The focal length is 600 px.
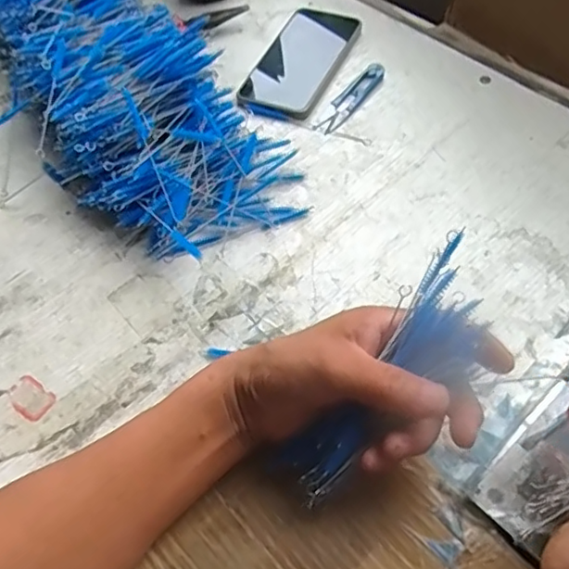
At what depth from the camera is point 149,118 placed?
515 millimetres

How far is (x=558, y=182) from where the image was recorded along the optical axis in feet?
1.734

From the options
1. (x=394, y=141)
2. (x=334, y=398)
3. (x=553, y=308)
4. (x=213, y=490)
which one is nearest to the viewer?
(x=334, y=398)

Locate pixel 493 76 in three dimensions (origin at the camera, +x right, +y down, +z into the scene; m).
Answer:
(0.213, -0.213, 0.615)

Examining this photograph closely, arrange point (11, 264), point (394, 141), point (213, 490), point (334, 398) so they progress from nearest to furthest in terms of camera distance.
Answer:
point (334, 398)
point (213, 490)
point (11, 264)
point (394, 141)

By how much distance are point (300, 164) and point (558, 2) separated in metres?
0.292

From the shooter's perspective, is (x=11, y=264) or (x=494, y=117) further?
(x=494, y=117)

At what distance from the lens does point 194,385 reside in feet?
1.200

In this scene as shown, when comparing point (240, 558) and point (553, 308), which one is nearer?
point (240, 558)

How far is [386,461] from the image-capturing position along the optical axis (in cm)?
33.4

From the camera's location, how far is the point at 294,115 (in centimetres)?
59.3

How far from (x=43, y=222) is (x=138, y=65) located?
0.543ft

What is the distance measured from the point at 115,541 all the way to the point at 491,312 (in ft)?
0.995

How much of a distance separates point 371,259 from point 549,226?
0.497 feet

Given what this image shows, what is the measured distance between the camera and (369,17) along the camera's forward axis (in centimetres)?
68.9

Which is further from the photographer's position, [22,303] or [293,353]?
[22,303]

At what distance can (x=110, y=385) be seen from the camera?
0.438m

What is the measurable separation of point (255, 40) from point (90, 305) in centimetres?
37.2

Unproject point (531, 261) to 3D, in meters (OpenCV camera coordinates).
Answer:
(0.196, -0.018, 0.478)

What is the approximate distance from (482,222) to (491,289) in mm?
67

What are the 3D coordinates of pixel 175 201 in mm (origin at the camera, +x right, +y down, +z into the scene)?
(-88, -67, 489)

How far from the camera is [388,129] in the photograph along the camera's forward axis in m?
0.576

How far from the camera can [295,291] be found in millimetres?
475
